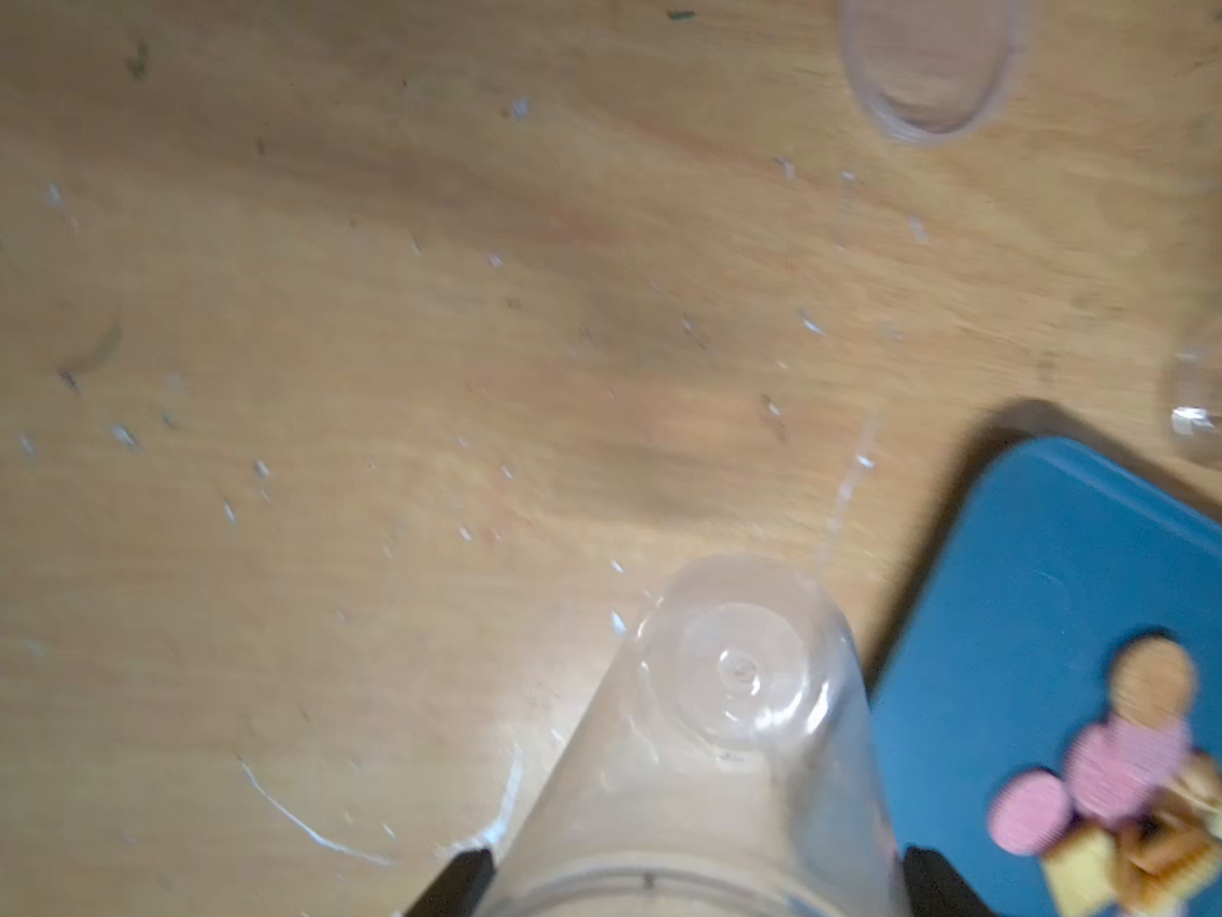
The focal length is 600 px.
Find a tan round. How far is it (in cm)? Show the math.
Position in the image: (1150, 671)
Edge pixels: (1136, 724), (1169, 640)
Size in pixels = √((1169 − 1136)² + (724 − 640)²) = 90 px
Real size ≈ 4.1 cm
Depth = focal length × real size / size in pixels = 600 × 4.1 / 90 = 27.3 cm
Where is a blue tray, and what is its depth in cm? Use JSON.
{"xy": [1078, 560], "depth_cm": 27.0}
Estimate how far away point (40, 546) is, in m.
0.184
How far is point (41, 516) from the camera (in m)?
0.182
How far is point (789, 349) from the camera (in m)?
0.219
